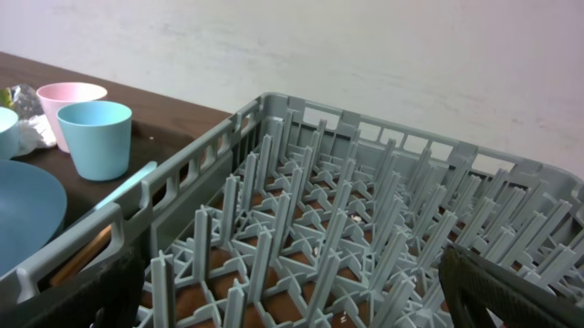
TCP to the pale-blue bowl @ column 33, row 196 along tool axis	0.18 metres
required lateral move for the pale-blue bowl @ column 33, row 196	left
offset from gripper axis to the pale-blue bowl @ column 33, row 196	0.26 metres left, 0.08 metres down
